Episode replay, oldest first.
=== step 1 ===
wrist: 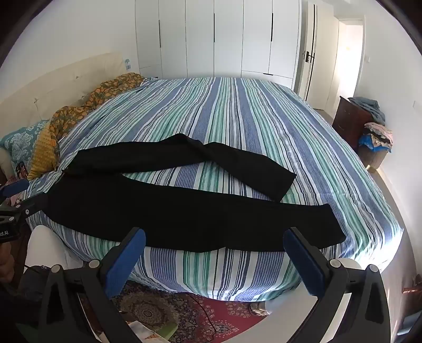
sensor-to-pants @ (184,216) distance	34.2 cm
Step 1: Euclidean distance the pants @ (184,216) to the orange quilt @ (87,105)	121.9 cm
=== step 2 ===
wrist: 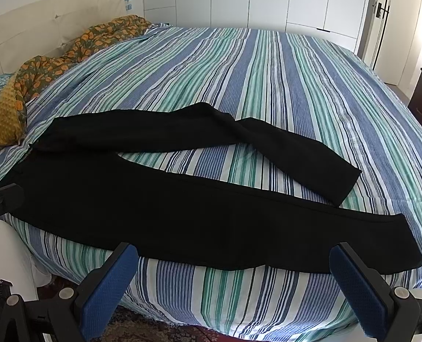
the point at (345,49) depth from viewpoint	125.9 cm
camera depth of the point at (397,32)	158.7 cm
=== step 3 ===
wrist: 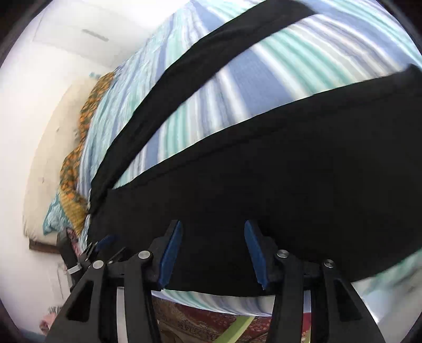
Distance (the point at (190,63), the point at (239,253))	27.9 cm
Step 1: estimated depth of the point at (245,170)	44.0 cm
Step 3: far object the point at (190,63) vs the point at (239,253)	the point at (190,63)
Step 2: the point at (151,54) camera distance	102.6 cm
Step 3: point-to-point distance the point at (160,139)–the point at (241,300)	24.1 cm
